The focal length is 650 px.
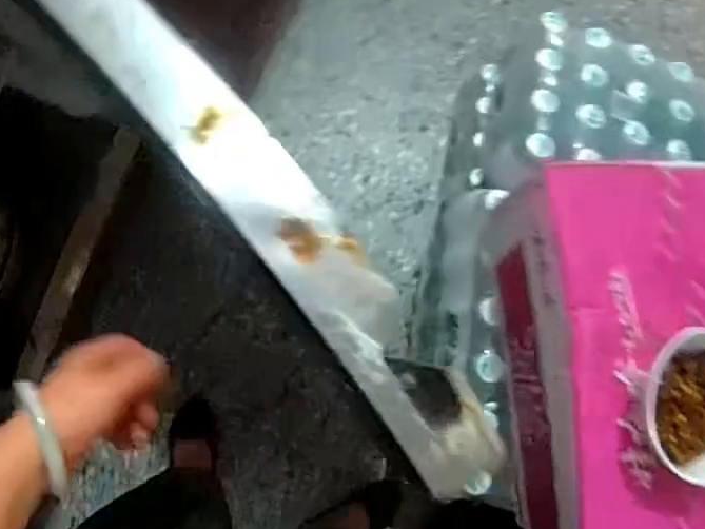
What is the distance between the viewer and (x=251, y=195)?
357 millimetres

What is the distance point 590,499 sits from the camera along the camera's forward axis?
480 millimetres

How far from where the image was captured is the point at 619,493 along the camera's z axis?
1.584 ft

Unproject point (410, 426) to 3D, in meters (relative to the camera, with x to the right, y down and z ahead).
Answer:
(0.032, 0.086, 0.343)

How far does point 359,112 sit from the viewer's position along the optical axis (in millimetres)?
1234

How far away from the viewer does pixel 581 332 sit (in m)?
0.50

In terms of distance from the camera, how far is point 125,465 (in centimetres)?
111.6

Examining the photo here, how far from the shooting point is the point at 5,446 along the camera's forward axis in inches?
12.63

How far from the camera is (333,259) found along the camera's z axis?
35.4cm

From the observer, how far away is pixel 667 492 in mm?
484

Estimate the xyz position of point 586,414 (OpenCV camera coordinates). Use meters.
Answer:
(0.191, 0.110, 0.491)

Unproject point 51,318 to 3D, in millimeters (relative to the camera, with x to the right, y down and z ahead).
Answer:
(-509, 78, 1021)
